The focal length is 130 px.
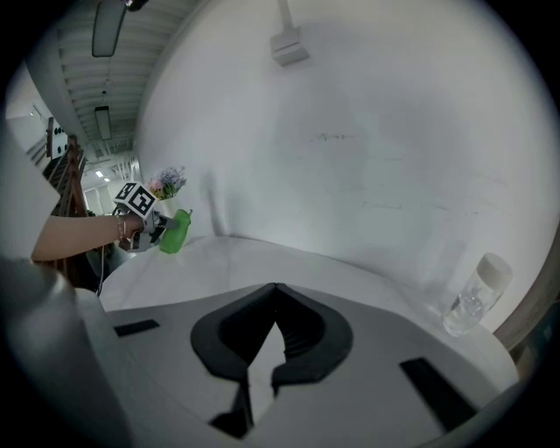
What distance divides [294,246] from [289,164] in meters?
0.24

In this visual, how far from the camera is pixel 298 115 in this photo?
27.1 cm

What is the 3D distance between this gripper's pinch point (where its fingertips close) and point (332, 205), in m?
0.26

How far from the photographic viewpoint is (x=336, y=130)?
0.24 meters

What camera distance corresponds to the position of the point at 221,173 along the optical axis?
1.584ft

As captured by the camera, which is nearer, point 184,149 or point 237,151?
point 237,151

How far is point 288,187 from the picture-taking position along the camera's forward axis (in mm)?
357

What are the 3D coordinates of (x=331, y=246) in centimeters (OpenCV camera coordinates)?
(14.6, 7.5, 34.5)

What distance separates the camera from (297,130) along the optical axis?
0.29 metres

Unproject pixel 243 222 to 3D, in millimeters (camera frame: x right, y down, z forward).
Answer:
(-135, 13, 506)

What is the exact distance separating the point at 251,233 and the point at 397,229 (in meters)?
0.46

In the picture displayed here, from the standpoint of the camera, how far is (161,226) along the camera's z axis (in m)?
0.29

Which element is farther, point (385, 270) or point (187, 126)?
point (187, 126)

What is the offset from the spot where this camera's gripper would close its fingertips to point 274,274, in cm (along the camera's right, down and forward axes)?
(-0.3, 8.7, 21.3)

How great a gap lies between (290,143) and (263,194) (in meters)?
0.17

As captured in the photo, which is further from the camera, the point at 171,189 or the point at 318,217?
the point at 171,189

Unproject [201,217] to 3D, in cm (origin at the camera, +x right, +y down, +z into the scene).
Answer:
(-43.7, -1.0, 69.5)

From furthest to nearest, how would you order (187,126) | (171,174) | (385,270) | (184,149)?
(184,149)
(187,126)
(171,174)
(385,270)

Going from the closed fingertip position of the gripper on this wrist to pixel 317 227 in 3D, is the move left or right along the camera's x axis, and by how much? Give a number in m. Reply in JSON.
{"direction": "right", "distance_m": 0.113}

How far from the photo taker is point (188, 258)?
0.40 m

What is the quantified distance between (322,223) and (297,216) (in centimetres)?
7.2

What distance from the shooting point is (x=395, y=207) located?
232 mm

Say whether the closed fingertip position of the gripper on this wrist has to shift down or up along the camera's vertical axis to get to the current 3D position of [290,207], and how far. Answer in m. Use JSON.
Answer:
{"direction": "up", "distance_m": 0.086}

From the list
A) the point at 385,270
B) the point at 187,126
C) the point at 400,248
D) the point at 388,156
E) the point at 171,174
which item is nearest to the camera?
the point at 388,156

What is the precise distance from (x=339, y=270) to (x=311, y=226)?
5.41 inches

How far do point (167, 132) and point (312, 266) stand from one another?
1.20m

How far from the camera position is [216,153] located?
1.521 feet
